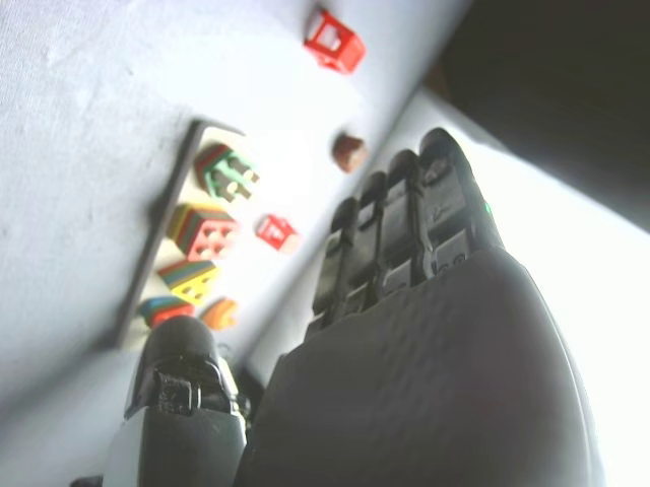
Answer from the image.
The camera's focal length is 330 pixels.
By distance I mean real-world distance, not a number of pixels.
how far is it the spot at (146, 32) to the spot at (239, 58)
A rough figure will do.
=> 6 cm
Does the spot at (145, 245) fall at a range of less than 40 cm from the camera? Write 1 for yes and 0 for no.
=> 1
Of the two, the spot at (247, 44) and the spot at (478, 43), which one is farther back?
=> the spot at (478, 43)
